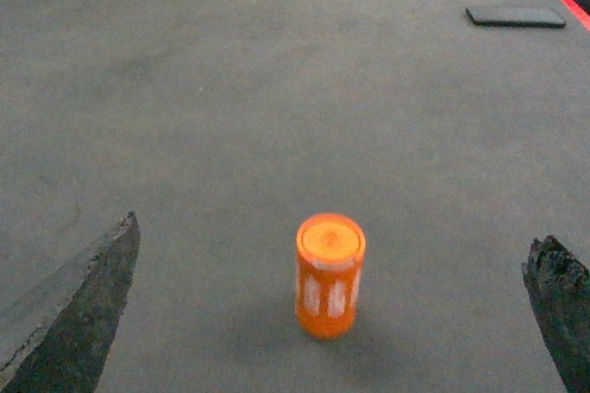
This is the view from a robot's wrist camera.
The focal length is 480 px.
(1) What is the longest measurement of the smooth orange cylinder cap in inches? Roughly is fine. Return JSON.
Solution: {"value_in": 4}
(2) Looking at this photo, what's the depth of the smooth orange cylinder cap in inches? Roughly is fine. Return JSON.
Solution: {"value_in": 12}
